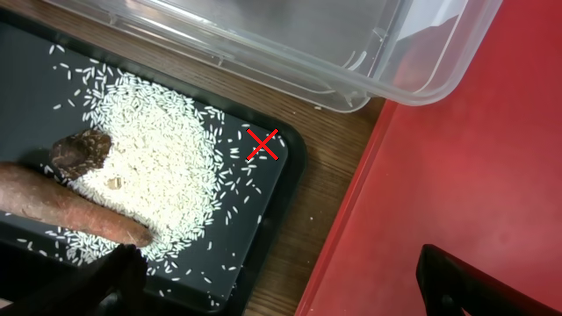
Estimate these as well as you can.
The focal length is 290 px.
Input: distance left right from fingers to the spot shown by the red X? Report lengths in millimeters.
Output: Centering the tool tip on the spot shown by the red X calls for a sideways translation of 14 mm left.
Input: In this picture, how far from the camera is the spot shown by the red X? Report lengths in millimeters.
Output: The spot shown by the red X has a depth from the camera of 223 mm.
